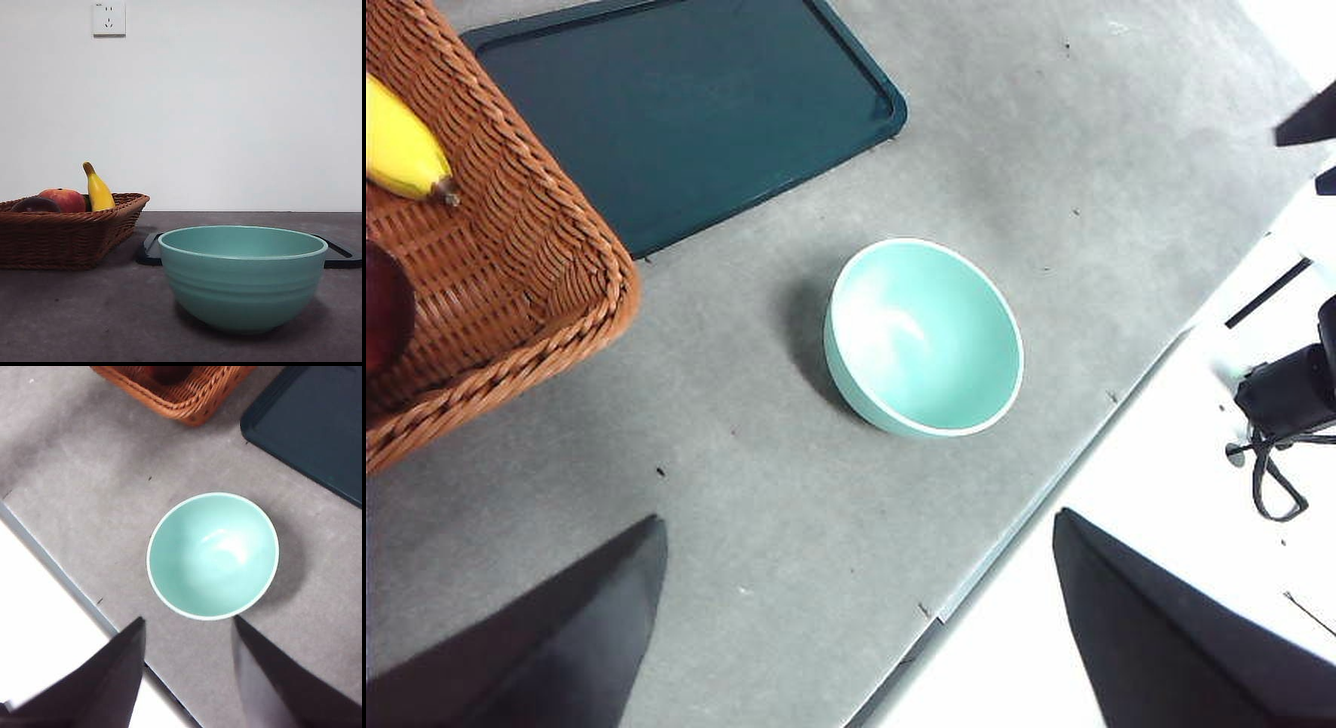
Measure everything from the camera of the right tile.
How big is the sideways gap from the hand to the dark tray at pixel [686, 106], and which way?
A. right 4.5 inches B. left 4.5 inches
B
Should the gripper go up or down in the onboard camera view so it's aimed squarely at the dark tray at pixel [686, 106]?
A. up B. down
A
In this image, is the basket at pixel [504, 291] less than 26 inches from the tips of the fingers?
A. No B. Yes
B
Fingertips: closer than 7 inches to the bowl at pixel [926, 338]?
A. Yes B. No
B
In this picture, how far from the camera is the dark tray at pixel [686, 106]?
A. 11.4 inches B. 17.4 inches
B
